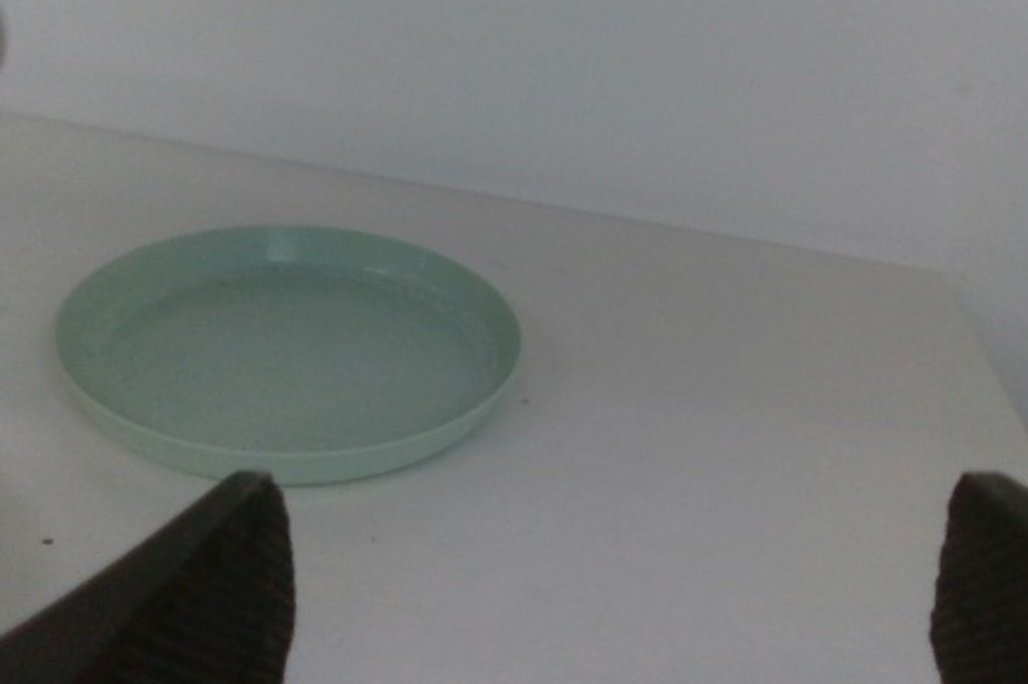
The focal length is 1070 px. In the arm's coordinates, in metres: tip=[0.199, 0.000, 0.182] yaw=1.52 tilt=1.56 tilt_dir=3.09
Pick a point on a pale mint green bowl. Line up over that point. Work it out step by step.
Pale mint green bowl: at (294, 351)
Spot straight below the gripper: below the image
Error right in the image ≈ -0.108 m
Error up in the image ≈ 0.310 m
Image right, in the arm's axes = (cos(yaw), sin(yaw)) = (cos(1.52), sin(1.52)) = (0.051, 0.999)
Image up, in the arm's axes = (-sin(yaw), cos(yaw)) = (-0.999, 0.051)
Move = error right · image right + error up · image up = -0.108 · (0.051, 0.999) + 0.310 · (-0.999, 0.051) = (-0.315, -0.092) m
Target = tip + move = (0.199, 0.000) + (-0.315, -0.092) = (-0.116, -0.092) m
Distance to move = √((-0.315)² + (-0.092)²) = 0.328 m
Lined up to begin with (within 0.02 m)? 0.328 ≥ 0.02, so no
